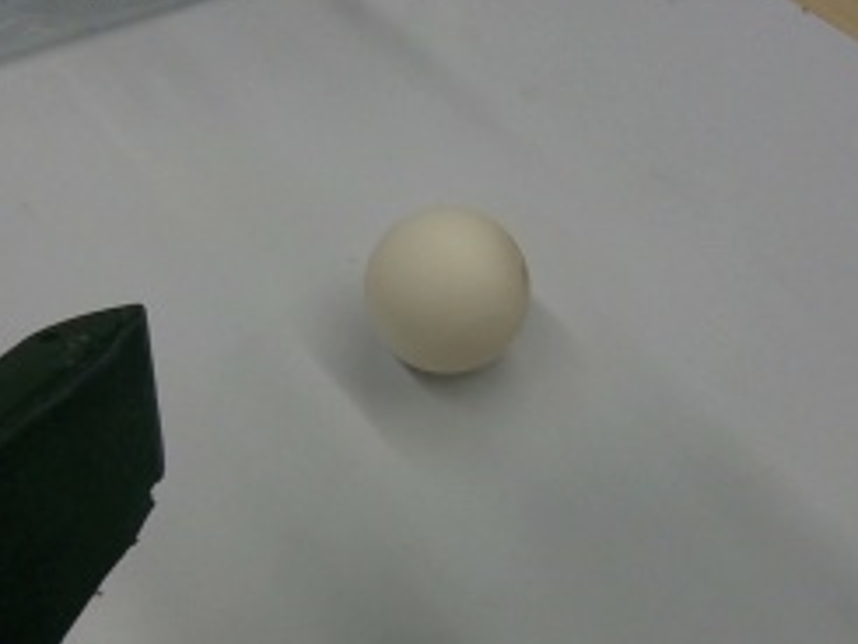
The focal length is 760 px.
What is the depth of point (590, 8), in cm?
30.1
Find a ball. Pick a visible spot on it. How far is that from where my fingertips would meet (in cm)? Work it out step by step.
Where the fingertips would meet: pixel (521, 330), depth ≈ 11.2 cm
Ball: pixel (450, 292), depth ≈ 16.7 cm
Forward = object depth - fingertip depth = 16.7 - 11.2 = 5.5 cm
Right of the fingertips ≈ -1.1 cm
Down from the fingertips ≈ -0.5 cm
Distance = sqrt(forward^2 + right^2 + down^2) = sqrt(5.5^2 + (-1.1)^2 + (-0.5)^2) = 5.6 cm
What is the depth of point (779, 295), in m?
0.223
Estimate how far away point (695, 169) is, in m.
0.251
